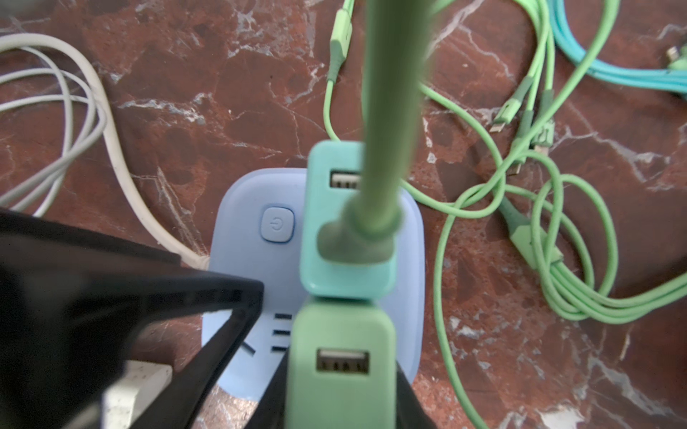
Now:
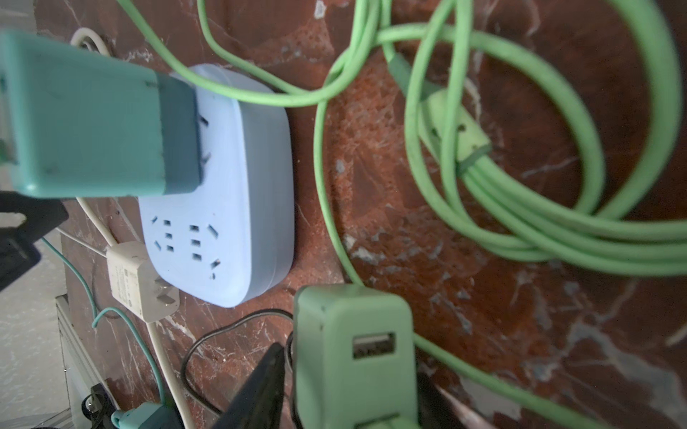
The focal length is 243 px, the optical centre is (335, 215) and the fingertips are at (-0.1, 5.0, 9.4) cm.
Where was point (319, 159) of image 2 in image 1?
[441, 257]
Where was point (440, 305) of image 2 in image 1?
[524, 362]
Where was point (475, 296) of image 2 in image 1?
[543, 351]
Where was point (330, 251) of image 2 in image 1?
[434, 331]
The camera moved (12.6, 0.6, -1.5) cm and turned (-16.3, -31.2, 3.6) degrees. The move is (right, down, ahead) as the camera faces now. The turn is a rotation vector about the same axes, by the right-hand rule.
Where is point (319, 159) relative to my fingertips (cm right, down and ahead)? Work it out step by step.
Match in image 1: (441, 257)
Lens distortion: small
With the camera's turn undone = (441, 257) rotated by (16.3, 31.2, -3.6) degrees = (679, 173)
Disparity in x = 679 − 319 = 360 px
Pixels from centre = 679 − 335 = 344 px
Depth = (focal length × move right − pixels from centre × move ahead) ÷ disparity = (243 × 12.6 − 344 × (-1.5)) ÷ 360 = (3061.8 − (-516)) ÷ 360 = 3577.8 ÷ 360 = 9.9 cm
Right of the camera ≈ -0.7 cm
Down from the camera ≈ -2.1 cm
Offset = (right, down, depth) − fingertips = (-0.7, -2.1, 9.9) − (-0.1, 5.0, 9.4) = (-0.6, -7.1, 0.5) cm
Would the fingertips close on that exact spot? no
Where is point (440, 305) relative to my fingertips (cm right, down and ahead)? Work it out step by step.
Match in image 1: (524, 362)
Lens distortion: small
With the camera's turn undone = (524, 362) rotated by (16.3, 31.2, -3.6) degrees = (872, 348)
Disparity in x = 872 − 440 = 432 px
Pixels from centre = 872 − 335 = 537 px
Depth = (focal length × move right − pixels from centre × move ahead) ÷ disparity = (243 × 12.6 − 537 × (-1.5)) ÷ 432 = (3061.8 − (-805.5)) ÷ 432 = 3867.3 ÷ 432 = 9.0 cm
Right of the camera ≈ 3.9 cm
Down from the camera ≈ 3.1 cm
Offset = (right, down, depth) − fingertips = (3.9, 3.1, 9.0) − (-0.1, 5.0, 9.4) = (4.0, -1.9, -0.4) cm
Would the fingertips close on that exact spot? no
